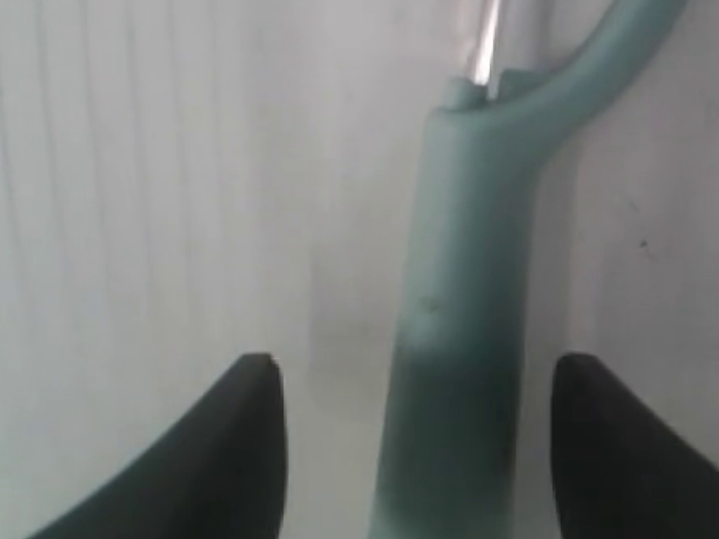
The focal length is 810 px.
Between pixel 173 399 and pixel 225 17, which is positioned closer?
pixel 225 17

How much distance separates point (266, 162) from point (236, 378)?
3.4 cm

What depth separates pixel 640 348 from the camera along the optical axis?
0.13 m

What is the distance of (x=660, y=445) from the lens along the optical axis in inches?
3.53

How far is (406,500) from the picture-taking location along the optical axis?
12.5cm

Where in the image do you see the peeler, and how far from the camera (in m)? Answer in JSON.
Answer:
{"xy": [455, 322], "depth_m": 0.118}

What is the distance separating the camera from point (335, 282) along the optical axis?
130 mm

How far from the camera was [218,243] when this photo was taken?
12.9 cm

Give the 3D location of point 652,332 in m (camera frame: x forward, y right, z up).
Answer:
(0.130, 0.047, -0.010)

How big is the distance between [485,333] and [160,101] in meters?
0.06

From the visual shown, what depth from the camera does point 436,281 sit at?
0.12 metres

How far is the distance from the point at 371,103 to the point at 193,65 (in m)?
0.03

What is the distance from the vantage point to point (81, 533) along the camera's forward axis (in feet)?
0.26

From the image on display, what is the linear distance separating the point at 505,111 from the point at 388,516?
2.52 inches

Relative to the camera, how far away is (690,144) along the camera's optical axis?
0.393 ft

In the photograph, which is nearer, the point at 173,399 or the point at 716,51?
the point at 716,51

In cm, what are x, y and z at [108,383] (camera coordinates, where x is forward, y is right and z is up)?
(13.8, -4.1, -1.8)

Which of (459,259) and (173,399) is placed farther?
(173,399)
